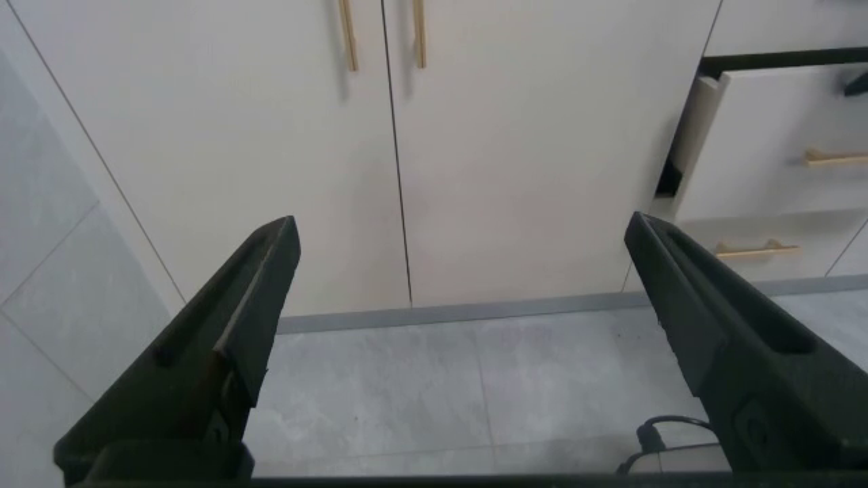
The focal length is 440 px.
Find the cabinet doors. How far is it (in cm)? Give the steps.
Location: (543, 149)
Edge pixels: (399, 152), (666, 152)
Apparent size = 666 − 399 = 267 px
Physical size ≈ 40.9 cm
Depth = focal length × physical size ÷ apparent size = 440 × 40.9 ÷ 267 = 67.4 cm
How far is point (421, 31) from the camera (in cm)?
50.6
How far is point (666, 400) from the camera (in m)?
0.816
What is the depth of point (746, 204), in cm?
76.3
